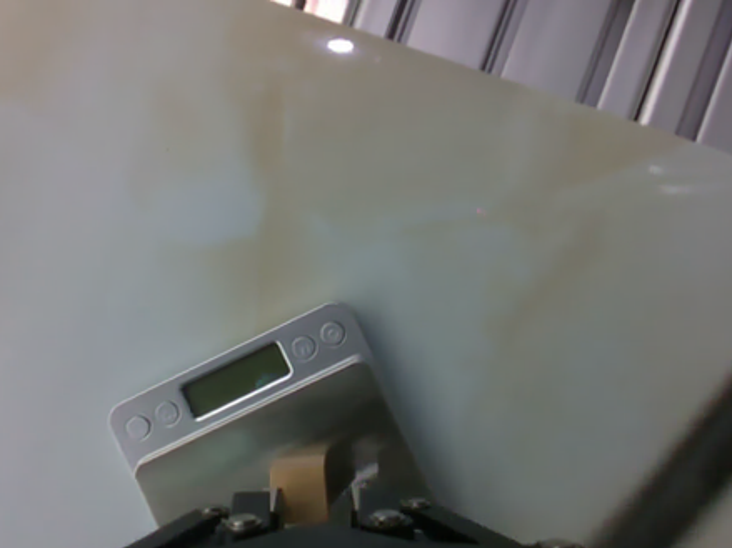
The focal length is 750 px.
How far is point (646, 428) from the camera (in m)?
0.30
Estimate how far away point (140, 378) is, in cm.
30.4
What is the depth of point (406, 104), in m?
0.30
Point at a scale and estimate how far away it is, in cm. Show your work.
Location: (284, 393)
Edge pixels: (143, 492), (384, 395)
Span in pixels = sqrt((384 - 143)^2 + (492 - 395)^2) = 260 px
Actual span: about 9.9 cm
Distance = focal length * actual span / span in pixels = 750 * 9.9 / 260 = 28.6 cm
